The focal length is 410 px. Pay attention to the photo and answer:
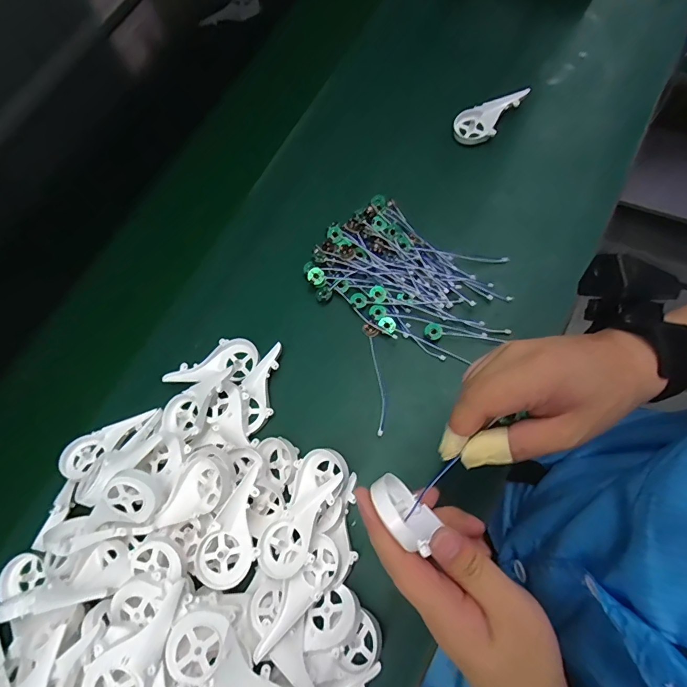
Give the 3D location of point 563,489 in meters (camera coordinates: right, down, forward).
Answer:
(0.218, 0.145, 0.412)

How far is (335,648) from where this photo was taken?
0.321m

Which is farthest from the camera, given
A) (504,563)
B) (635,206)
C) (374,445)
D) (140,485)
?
(635,206)

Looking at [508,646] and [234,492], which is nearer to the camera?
[508,646]

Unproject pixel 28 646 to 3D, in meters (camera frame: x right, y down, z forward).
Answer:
(-0.252, 0.242, 0.332)

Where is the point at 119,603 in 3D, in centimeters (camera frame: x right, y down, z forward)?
(-17.2, 20.0, 31.9)

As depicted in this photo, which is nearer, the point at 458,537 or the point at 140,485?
the point at 458,537

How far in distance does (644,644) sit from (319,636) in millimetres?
218

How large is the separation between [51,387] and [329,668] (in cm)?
43.9

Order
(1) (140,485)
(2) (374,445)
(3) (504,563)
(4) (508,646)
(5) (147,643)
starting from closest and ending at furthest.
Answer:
(4) (508,646), (5) (147,643), (1) (140,485), (2) (374,445), (3) (504,563)

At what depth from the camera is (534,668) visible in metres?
0.223

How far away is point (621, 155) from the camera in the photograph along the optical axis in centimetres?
46.4

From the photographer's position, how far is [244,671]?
0.982ft

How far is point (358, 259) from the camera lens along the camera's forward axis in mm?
442

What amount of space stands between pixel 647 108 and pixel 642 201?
2.849 ft

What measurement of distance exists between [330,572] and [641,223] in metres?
1.350

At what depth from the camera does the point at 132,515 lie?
1.120 feet

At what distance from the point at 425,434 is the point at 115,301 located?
1.460 ft

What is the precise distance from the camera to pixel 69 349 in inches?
20.98

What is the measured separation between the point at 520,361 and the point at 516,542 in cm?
28.5

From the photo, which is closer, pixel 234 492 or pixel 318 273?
pixel 234 492

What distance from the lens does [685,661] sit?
22.2cm

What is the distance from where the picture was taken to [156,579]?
0.321 m
